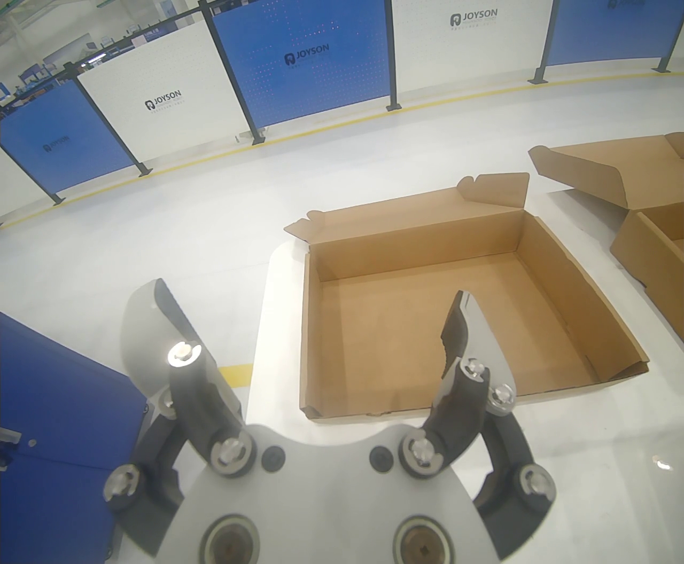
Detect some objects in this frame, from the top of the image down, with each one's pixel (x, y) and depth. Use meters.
- black barrier post: [205, 9], 1.996 m
- white barrier panel: [437, 42], 2.264 m
- blue barrier panel: [288, 59], 2.330 m
- black barrier post: [72, 72], 2.196 m
- white barrier panel: [171, 93], 2.477 m
- black barrier post: [394, 105], 2.650 m
- open cardboard box: [382, 280], 0.399 m

